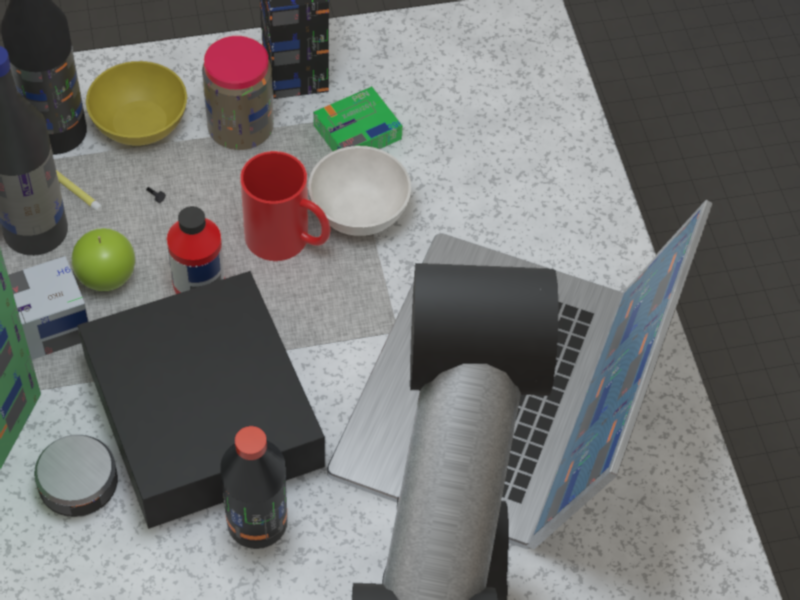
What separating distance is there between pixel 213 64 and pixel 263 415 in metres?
0.449

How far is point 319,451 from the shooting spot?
5.823 ft

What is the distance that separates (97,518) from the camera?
1767 millimetres

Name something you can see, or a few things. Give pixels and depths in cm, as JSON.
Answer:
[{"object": "mug", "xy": [282, 219], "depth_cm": 189.5}, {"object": "box", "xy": [358, 122], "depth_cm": 204.6}]

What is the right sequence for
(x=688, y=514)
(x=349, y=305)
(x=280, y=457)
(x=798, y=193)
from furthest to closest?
(x=798, y=193)
(x=349, y=305)
(x=688, y=514)
(x=280, y=457)

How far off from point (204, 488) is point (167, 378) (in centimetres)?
13.1

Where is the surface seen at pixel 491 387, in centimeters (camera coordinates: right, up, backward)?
(6.8, -6.5, -123.9)

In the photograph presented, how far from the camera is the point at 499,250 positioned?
1982 mm

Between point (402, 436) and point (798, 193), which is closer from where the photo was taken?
point (402, 436)

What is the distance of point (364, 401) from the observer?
184.5 centimetres

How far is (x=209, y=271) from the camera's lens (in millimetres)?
1878

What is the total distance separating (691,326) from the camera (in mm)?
2668

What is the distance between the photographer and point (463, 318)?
4.046 feet

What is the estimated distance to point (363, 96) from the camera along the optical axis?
207.0 centimetres

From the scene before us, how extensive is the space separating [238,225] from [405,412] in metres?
0.326

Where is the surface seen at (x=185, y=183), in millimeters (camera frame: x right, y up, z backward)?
(-259, 141, -2020)

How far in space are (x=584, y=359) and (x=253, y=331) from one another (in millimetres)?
375

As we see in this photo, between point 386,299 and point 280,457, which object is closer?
point 280,457
